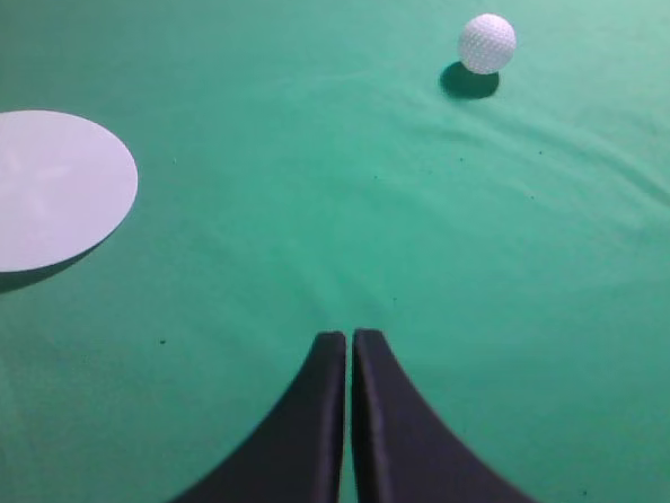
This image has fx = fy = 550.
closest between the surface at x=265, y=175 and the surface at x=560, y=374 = the surface at x=560, y=374
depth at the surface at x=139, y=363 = 268 mm
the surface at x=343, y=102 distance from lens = 380 mm
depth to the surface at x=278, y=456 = 74 mm
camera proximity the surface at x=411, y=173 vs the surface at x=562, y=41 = the surface at x=411, y=173
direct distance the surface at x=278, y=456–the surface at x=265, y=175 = 277 mm
